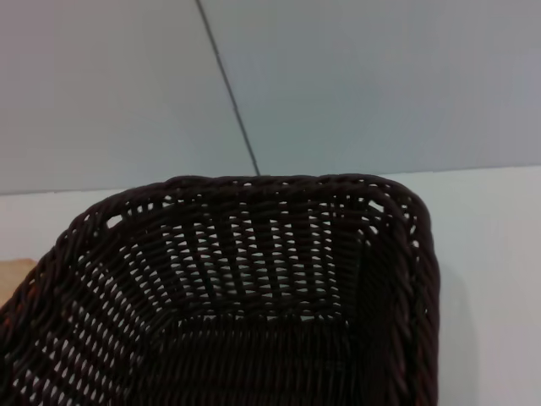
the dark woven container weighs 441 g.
Taking 90 centimeters as the threshold, is the basket at <254, 280> beyond it from the camera?
=> no
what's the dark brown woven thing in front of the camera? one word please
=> basket
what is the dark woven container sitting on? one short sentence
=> it's sitting on a white surface.
Depth check: which is nearer the camera, the surface at <178, 139> or the surface at <428, 127>?
=> the surface at <428, 127>
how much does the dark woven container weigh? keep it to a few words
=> 441 g
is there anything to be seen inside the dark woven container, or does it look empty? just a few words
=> it looks empty
